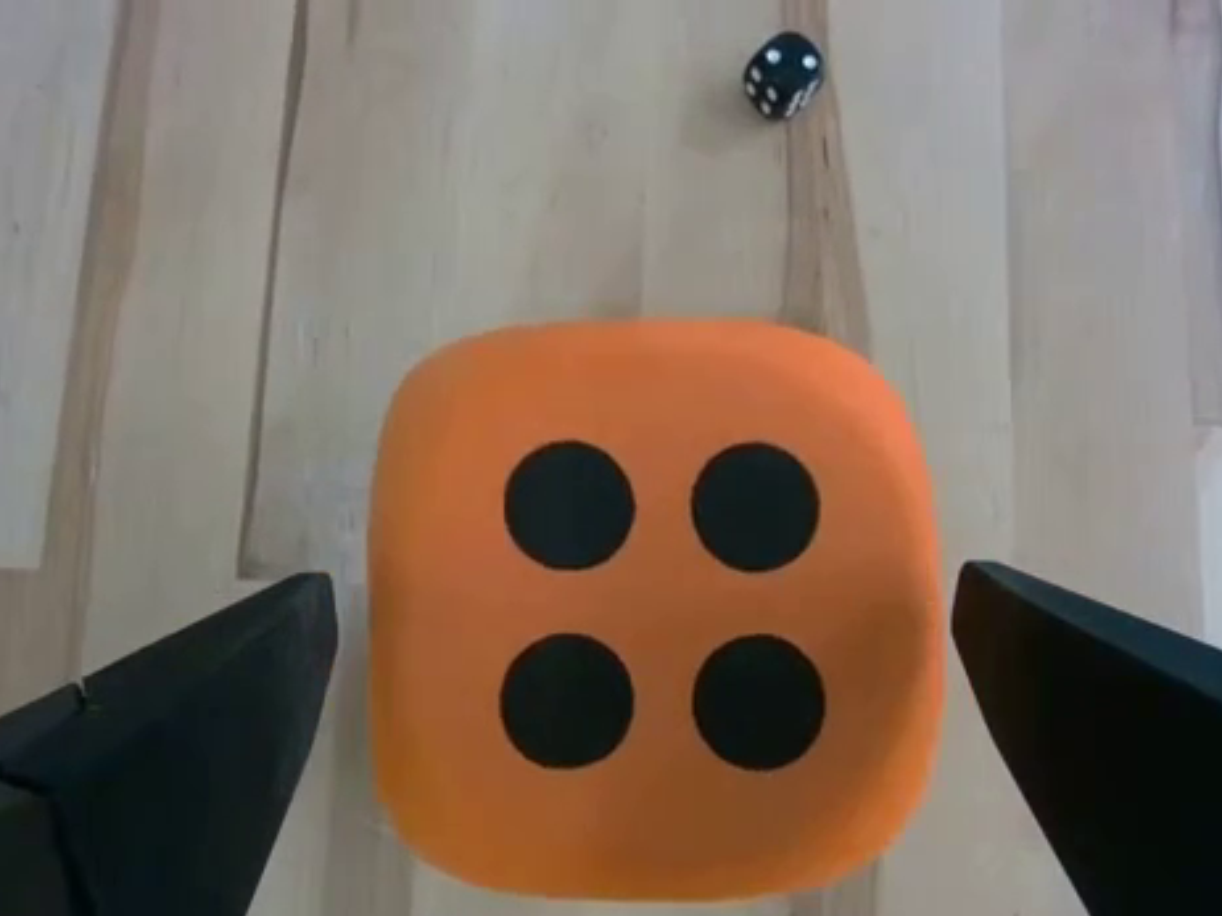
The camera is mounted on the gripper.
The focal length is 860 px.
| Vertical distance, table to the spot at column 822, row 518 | 8.0 centimetres |
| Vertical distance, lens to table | 19.4 centimetres |
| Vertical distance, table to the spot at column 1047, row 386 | 0.0 centimetres |
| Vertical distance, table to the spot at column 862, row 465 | 8.0 centimetres |
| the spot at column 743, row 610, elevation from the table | 8.0 centimetres |
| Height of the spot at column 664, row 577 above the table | 8.0 centimetres |
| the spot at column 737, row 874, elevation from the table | 7.8 centimetres |
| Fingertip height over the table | 8.3 centimetres |
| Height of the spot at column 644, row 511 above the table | 8.0 centimetres |
